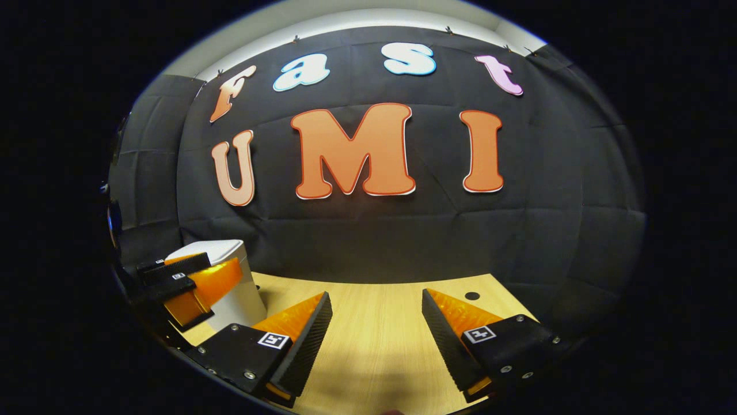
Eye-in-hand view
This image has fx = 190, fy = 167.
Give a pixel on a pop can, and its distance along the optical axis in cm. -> not found
Depth estimate for the spot at pixel (505,231), please. Measure in cm. -> 45.8 cm
Can you measure the spot at pixel (291,221) to the spot at pixel (443,278), in cm? -> 49.6 cm
